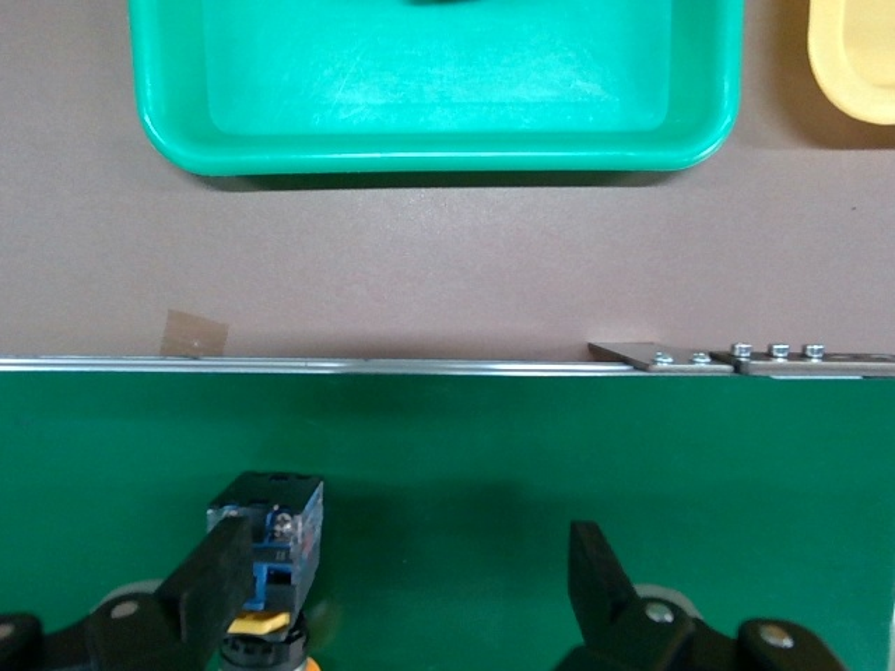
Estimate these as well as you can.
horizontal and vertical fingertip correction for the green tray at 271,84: Left: 70 mm and up: 164 mm.
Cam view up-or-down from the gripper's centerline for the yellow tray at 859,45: Up.
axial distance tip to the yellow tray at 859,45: 104 mm.
